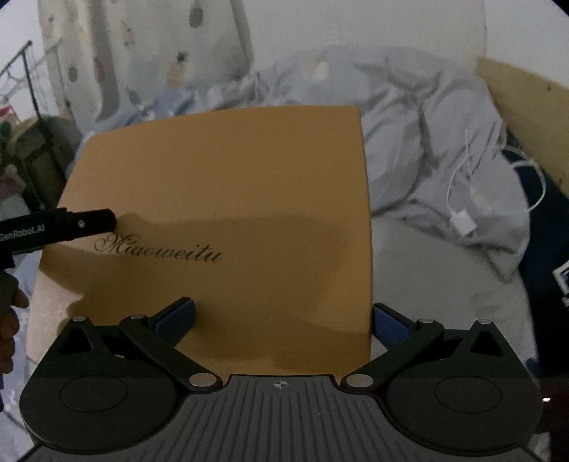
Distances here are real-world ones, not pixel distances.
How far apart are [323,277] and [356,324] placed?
2.8 cm

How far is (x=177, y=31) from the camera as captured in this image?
29.78 inches

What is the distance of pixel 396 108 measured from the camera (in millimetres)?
546

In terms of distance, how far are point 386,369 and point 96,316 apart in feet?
0.526

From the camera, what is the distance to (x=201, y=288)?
0.439ft

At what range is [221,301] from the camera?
5.16 inches

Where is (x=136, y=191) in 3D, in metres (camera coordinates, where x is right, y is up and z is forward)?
(-0.100, 0.032, 0.160)

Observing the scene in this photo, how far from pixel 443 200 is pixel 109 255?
0.609 meters

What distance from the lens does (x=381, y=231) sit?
539 millimetres

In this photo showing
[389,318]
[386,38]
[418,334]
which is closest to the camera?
[418,334]

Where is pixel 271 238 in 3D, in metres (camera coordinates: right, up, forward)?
(-0.006, 0.000, 0.140)

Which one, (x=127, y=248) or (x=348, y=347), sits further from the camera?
(x=127, y=248)

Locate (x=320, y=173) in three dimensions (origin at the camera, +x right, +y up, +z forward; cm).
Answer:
(2.2, 3.8, 15.0)

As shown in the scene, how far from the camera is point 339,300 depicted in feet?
0.413

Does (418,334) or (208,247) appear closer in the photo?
(418,334)

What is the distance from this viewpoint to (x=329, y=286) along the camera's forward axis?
129 mm

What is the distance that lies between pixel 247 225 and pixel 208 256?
27mm

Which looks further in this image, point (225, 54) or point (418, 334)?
point (225, 54)

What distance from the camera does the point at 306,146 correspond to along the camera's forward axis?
0.516ft

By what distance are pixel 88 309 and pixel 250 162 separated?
141mm

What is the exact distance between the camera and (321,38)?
2.463 ft

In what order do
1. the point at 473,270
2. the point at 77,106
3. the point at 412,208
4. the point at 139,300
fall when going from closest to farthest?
the point at 139,300
the point at 473,270
the point at 412,208
the point at 77,106

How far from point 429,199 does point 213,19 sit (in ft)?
3.161
